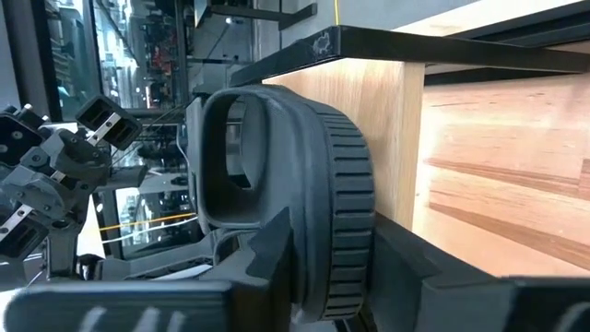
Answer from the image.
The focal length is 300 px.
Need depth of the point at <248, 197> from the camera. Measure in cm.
16.3
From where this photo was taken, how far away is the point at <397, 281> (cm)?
6.9
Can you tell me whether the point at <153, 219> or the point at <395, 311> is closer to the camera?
point at <395, 311>
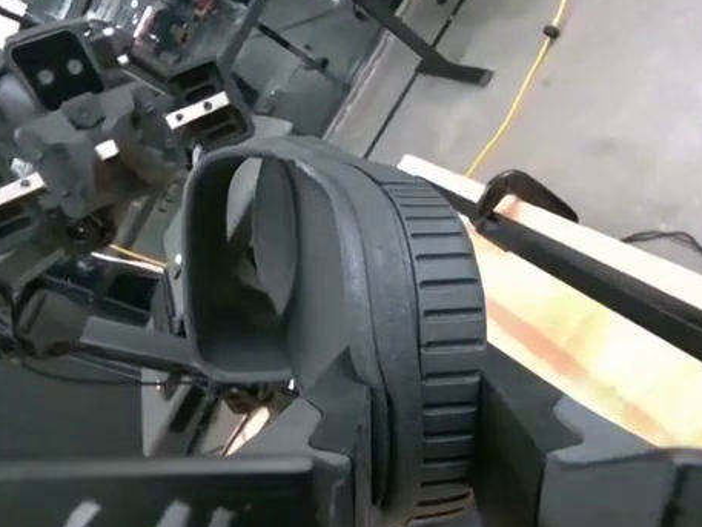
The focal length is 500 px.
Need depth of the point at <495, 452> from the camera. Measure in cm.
7.5
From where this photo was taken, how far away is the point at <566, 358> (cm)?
27.2
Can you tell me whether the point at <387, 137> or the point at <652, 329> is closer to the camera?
point at <652, 329>
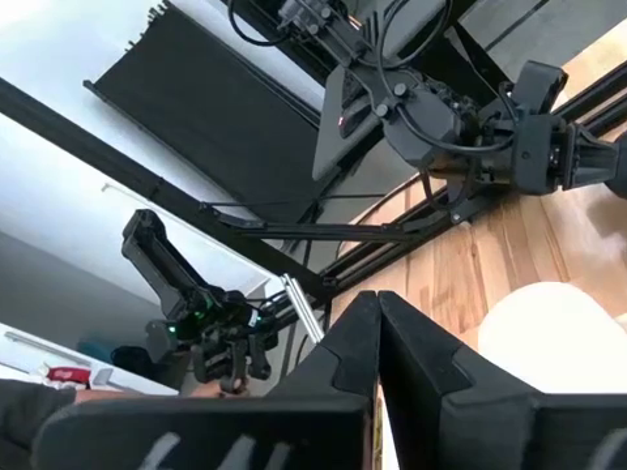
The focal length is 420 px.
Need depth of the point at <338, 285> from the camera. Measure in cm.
77.8
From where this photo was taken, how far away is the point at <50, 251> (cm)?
362.6
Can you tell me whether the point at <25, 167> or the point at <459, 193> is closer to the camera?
point at <459, 193>
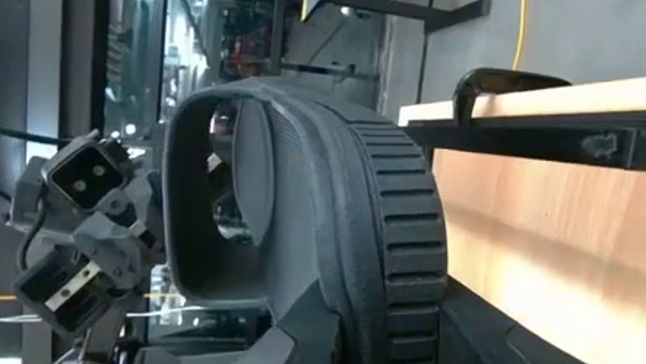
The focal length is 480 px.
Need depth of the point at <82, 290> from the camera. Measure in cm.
37.3
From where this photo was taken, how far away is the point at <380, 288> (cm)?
8.2
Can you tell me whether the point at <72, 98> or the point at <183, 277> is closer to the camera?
point at <183, 277>
